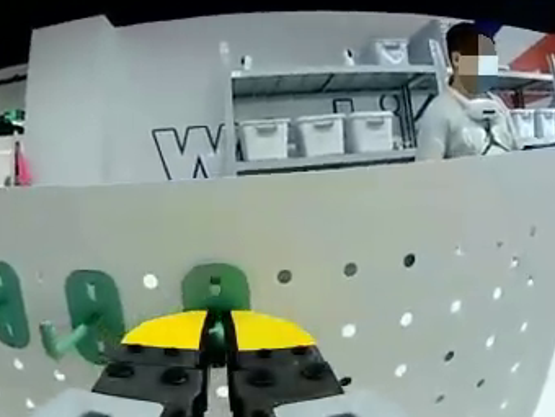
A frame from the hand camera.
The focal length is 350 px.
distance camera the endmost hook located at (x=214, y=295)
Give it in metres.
Approx. 0.126 m.
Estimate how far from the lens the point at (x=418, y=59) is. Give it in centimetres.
Approx. 231.5 cm.
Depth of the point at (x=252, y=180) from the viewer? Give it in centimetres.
Approx. 12.8 cm.
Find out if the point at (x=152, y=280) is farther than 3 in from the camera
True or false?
True.
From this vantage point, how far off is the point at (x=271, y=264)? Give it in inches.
Approx. 5.1 in.
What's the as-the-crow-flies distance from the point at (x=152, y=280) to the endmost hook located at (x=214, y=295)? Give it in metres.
Approx. 0.025 m.
